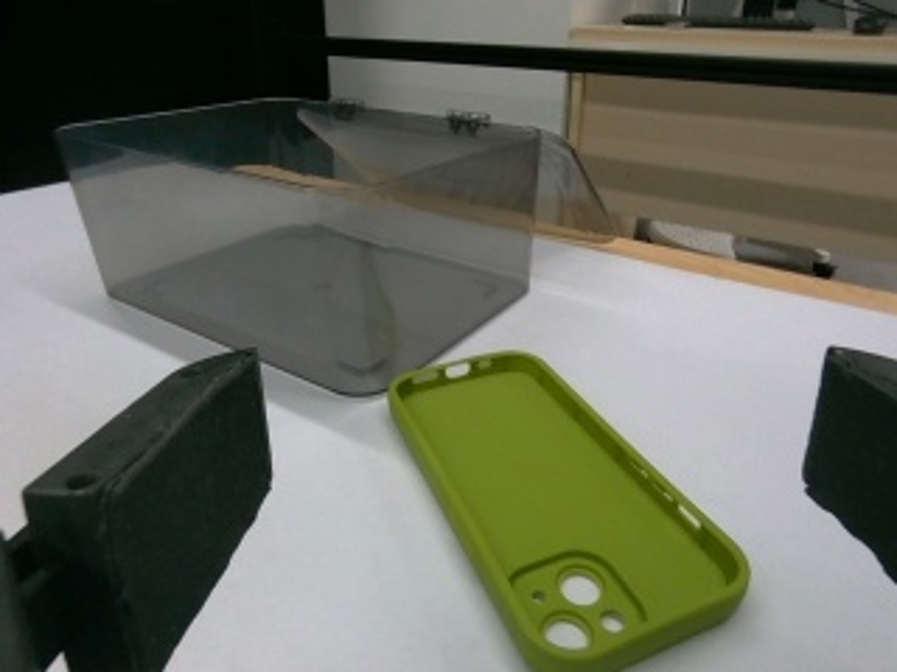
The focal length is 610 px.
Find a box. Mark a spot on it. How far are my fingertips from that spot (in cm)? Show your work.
Where the fingertips would meet: pixel (531, 370), depth ≈ 11.2 cm
Box: pixel (309, 228), depth ≈ 24.4 cm
Ahead = object depth - fingertip depth = 24.4 - 11.2 = 13.2 cm
Right of the fingertips ≈ -7.8 cm
Down from the fingertips ≈ -4.9 cm
Total distance = √(ahead² + right² + down²) = √(13.2² + (-7.8)² + (-4.9)²) = 16.1 cm
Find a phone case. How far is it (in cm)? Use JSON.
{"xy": [609, 569], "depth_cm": 19.5}
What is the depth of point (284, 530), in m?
0.208
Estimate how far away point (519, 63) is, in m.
1.155
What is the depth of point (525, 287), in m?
0.375
